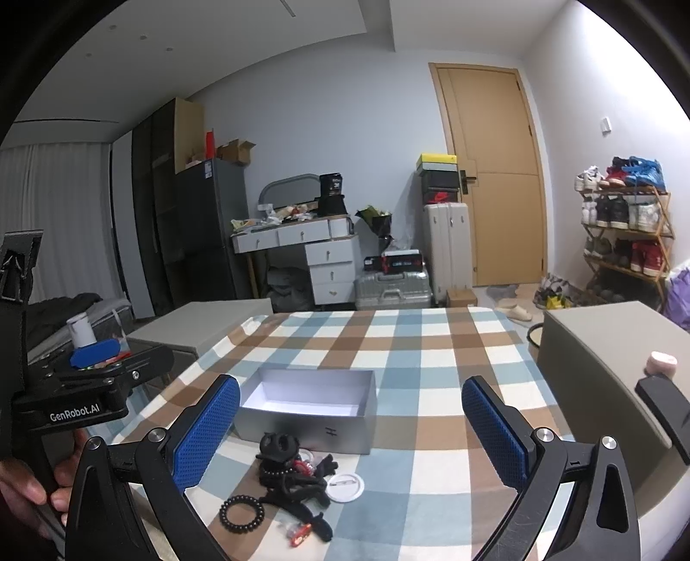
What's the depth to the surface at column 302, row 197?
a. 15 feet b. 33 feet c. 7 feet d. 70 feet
c

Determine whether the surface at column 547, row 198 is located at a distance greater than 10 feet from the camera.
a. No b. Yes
a

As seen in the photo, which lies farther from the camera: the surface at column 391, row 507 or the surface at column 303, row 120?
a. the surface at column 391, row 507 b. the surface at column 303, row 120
b

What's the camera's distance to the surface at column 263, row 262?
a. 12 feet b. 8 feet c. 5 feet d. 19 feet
b

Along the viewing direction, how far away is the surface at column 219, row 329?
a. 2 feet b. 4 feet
a

